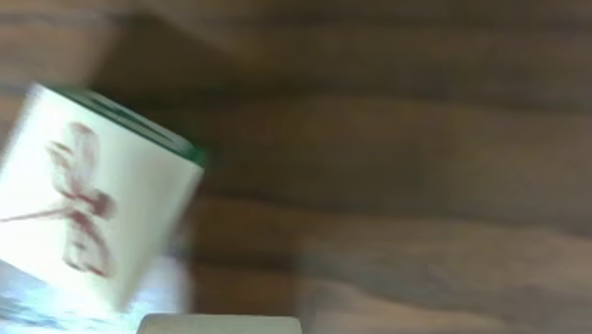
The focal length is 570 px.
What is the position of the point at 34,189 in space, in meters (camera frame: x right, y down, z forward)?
(-0.043, 0.004, 0.089)

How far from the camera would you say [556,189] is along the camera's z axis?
0.130m

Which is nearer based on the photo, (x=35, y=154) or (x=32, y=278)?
(x=35, y=154)

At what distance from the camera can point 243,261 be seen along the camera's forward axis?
12.4 cm

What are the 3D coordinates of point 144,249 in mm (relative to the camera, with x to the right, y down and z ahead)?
(-26, 14, 93)

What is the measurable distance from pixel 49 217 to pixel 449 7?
0.288 ft

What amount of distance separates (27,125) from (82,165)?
11 millimetres

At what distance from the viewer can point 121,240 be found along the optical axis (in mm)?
92

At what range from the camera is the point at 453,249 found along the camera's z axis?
0.423 ft

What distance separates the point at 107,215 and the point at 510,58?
8.7 cm

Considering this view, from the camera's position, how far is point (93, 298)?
0.092 metres

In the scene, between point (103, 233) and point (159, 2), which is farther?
point (159, 2)

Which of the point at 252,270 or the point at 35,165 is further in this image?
the point at 252,270

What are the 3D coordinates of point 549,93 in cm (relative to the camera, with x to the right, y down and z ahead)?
(5.1, -1.5, 12.7)

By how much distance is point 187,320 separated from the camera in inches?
3.70

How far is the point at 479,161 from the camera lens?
0.127m

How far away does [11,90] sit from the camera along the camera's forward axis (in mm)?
114

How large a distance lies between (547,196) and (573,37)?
0.106ft

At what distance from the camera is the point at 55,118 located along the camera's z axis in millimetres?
88

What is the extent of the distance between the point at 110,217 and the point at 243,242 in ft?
0.127

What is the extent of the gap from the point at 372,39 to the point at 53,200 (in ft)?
0.233
